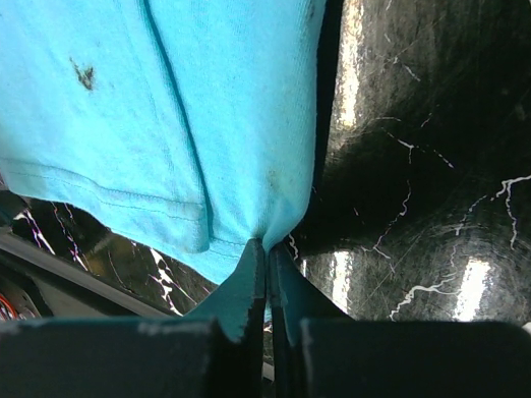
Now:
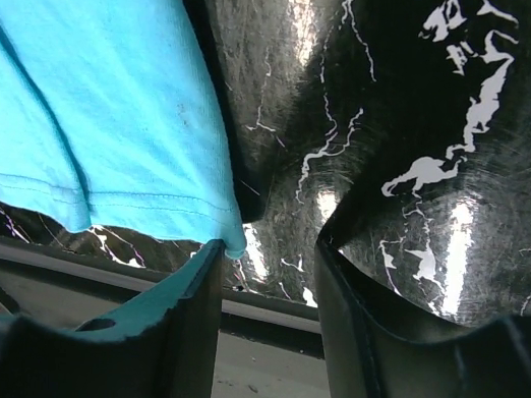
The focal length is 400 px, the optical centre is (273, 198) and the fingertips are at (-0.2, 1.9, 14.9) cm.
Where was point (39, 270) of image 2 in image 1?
[84, 291]
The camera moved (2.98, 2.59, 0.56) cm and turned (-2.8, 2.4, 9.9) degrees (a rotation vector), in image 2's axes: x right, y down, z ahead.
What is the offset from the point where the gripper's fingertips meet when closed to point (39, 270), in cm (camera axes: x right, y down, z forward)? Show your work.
Same point in image 1: (84, 291)
Lens distortion: small
Without the rotation = (84, 291) rotated by (2.8, -2.4, -9.9) degrees = (83, 305)
Shift in x = 83 − 39 = 44 px
Pixels from centre = 83 − 273 = -190 px
Depth = (focal length × move right − pixels from centre × move ahead) ÷ shift = (400 × 2.98 − (-190) × 0.56) ÷ 44 = (1192 − (-106.4)) ÷ 44 = 1298.4 ÷ 44 = 29.5 cm
Right of the camera ≈ -17.5 cm
Down from the camera ≈ 5.3 cm
From the fingertips = (right, down, depth) − fingertips = (-17.5, 5.3, 29.5) − (-0.2, 1.9, 14.9) = (-17.3, 3.4, 14.6) cm
Is that point where the fingertips would close? no
